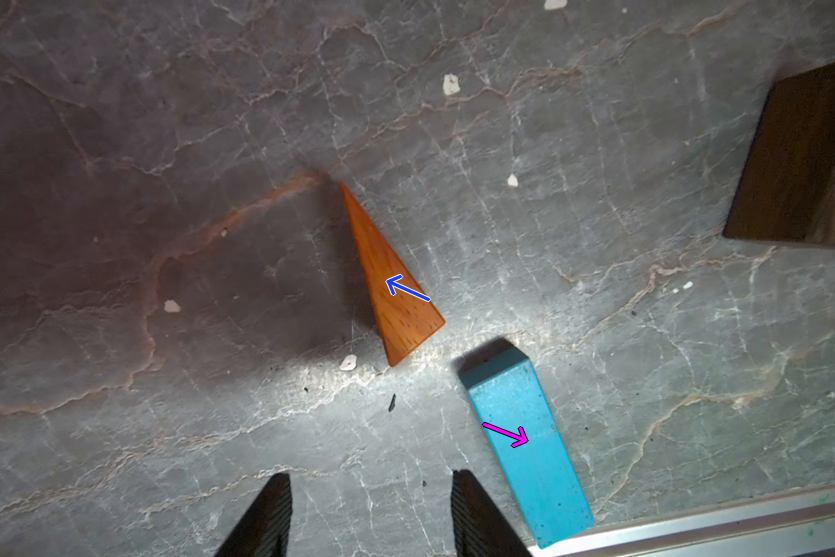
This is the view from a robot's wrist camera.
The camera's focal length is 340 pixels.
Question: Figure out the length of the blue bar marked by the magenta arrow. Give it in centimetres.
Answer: 9.7 centimeters.

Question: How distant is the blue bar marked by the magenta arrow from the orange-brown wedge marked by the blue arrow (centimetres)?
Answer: 9.6 centimeters.

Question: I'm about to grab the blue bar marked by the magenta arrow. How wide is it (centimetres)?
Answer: 2.9 centimeters.

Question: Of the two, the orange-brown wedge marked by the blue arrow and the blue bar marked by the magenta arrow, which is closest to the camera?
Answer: The orange-brown wedge.

